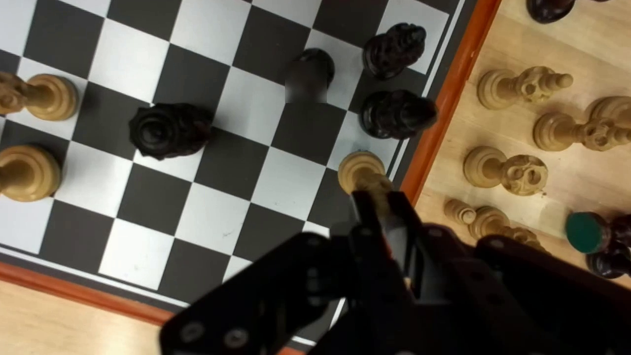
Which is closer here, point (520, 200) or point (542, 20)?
point (542, 20)

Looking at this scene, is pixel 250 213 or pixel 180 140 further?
pixel 250 213

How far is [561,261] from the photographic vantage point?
0.112m

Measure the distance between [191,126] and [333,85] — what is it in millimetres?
95

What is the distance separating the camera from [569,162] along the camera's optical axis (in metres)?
0.273

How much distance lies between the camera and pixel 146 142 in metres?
0.166

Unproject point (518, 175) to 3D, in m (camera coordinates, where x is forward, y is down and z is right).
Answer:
(0.218, -0.001, 0.122)

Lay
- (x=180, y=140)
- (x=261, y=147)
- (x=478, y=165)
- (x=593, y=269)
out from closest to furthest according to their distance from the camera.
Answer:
(x=180, y=140) → (x=261, y=147) → (x=478, y=165) → (x=593, y=269)

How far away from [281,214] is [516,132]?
0.182m

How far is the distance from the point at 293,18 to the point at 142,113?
112mm

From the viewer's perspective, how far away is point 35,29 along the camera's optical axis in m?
0.218

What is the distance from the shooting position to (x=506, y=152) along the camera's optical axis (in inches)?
10.59

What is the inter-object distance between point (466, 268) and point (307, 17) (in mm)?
184

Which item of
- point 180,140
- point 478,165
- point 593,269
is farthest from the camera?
point 593,269

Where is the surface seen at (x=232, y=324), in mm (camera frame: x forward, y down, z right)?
(85, 34, -20)

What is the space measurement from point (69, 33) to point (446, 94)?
0.242 m

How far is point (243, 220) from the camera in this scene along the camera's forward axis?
0.798 ft

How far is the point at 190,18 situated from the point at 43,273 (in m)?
0.194

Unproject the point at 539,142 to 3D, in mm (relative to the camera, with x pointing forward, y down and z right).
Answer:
(264, -26, 163)

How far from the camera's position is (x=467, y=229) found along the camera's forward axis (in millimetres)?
275

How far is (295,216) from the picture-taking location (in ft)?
0.804

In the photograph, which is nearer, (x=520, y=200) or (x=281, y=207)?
(x=281, y=207)

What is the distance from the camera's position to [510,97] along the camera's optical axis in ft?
0.788
